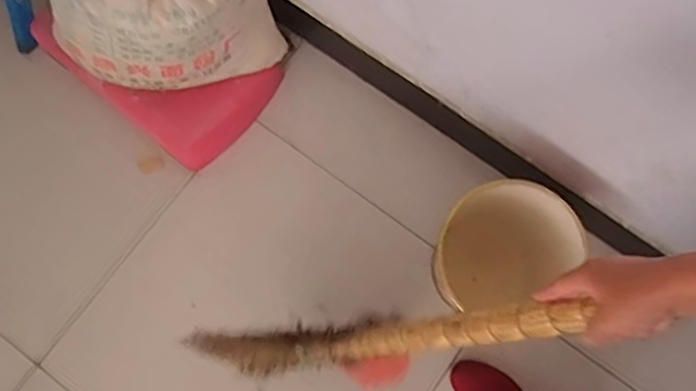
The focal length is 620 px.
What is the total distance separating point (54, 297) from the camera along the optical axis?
1.187 m

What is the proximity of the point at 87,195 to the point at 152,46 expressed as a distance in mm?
398

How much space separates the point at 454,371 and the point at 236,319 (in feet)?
1.326

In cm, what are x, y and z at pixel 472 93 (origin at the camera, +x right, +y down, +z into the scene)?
(21.6, -17.6, 107.1)

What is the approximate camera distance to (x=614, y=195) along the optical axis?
105.0cm

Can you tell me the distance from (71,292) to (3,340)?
147 mm

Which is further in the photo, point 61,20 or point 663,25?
point 61,20

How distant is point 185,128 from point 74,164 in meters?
0.264

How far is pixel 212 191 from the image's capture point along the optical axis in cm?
122.2

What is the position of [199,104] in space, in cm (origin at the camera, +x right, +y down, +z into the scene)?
(-27.7, -17.0, 115.6)

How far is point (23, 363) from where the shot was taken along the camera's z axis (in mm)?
1155

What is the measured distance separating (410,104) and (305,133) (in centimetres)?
22.2

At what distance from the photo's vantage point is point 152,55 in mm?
1001

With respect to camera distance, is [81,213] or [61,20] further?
[81,213]

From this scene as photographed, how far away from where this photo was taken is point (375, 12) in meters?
1.029

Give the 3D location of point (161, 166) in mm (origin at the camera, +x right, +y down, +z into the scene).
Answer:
(-368, -57, 1219)

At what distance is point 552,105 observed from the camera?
0.931 m

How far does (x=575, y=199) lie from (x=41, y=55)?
1.103 meters

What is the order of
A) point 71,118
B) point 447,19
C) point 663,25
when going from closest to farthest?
point 663,25 → point 447,19 → point 71,118

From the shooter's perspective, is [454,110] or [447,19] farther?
[454,110]

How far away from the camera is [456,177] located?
1.232 m

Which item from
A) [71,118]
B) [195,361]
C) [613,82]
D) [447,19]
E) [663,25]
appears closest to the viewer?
[663,25]

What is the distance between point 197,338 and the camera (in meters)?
1.018
